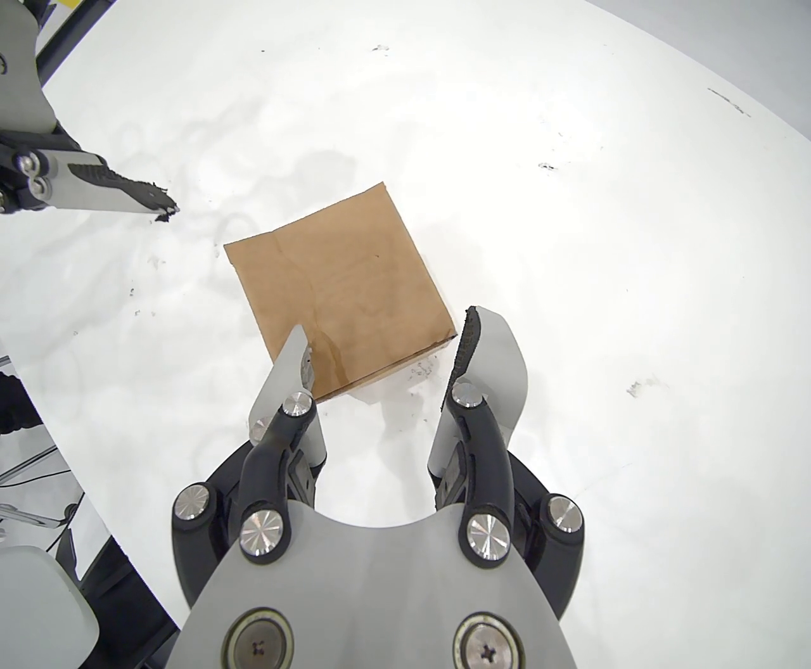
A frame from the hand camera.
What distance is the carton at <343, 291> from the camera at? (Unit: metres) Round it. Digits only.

0.13

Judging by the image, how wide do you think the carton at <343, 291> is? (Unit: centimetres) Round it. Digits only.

7

